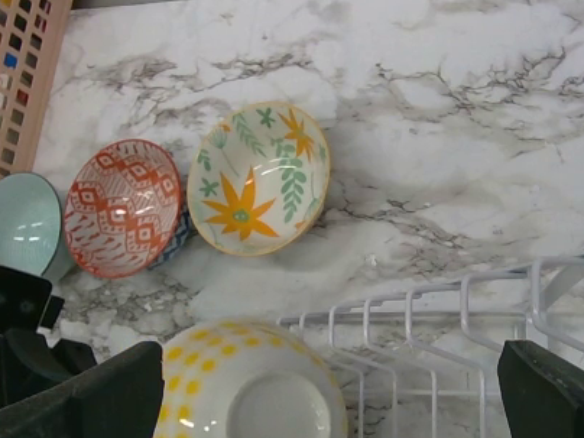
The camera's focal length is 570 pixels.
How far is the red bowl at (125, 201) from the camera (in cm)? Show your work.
True size ≈ 11.8 cm
Opposite edges: (91, 272), (155, 144)
Apparent size = √((155 − 91)² + (272 − 144)²) = 143 px
Depth = focal length × true size / apparent size = 570 × 11.8 / 143 = 47.0 cm
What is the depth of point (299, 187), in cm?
46.5
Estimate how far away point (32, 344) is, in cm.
32.0
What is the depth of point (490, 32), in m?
0.448
